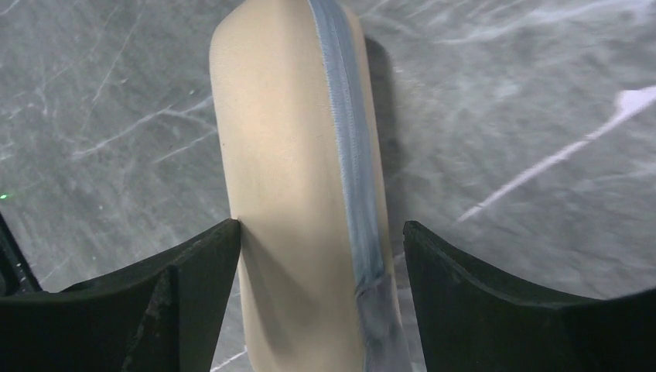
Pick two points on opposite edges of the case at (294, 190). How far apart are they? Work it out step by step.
Physical size ≈ 6.8 cm
Edges: (229, 200), (382, 178)
Apparent size = √((382 - 229)² + (200 - 178)²) = 155 px
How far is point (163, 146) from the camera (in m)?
0.229
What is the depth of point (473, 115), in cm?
15.9
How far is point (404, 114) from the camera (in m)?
0.170
